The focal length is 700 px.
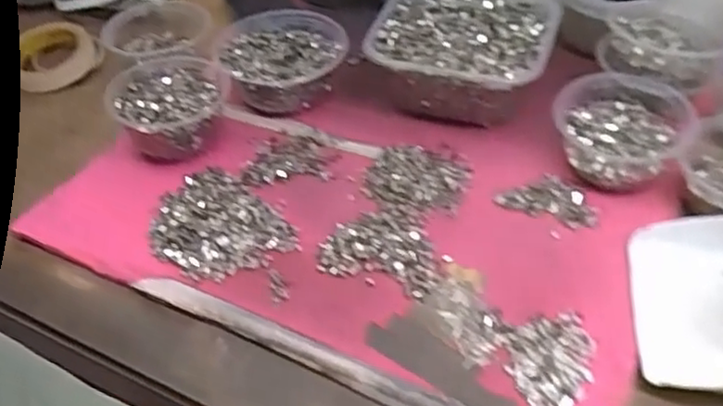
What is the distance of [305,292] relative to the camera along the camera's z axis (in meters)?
0.562

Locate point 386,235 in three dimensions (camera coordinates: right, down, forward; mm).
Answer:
(22, 28, 593)

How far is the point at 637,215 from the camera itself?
2.004ft

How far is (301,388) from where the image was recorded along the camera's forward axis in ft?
1.685

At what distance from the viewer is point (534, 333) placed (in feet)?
1.714

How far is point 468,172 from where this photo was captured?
0.657 metres

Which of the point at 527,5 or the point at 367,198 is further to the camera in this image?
the point at 527,5

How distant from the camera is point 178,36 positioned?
0.824 m

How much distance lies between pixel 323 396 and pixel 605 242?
267 mm

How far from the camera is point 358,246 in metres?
0.587

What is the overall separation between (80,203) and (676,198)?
1.773 ft

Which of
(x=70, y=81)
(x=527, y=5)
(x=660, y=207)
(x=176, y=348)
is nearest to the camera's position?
(x=176, y=348)

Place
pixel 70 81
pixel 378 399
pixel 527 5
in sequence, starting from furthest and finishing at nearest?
pixel 70 81 > pixel 527 5 > pixel 378 399

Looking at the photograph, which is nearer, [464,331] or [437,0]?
[464,331]

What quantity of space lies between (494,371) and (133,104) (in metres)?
0.407

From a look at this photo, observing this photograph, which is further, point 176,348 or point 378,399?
point 176,348

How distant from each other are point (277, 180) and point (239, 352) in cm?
17.5

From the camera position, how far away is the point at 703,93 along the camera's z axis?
0.643 m

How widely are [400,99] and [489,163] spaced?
11.7 centimetres

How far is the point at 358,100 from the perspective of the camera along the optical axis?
0.740m

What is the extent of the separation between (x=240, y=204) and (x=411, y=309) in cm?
18.2

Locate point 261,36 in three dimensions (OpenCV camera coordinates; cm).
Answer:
(-10.6, -17.6, 74.5)

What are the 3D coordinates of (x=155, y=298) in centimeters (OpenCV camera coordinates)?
(-16.7, 7.8, 57.0)
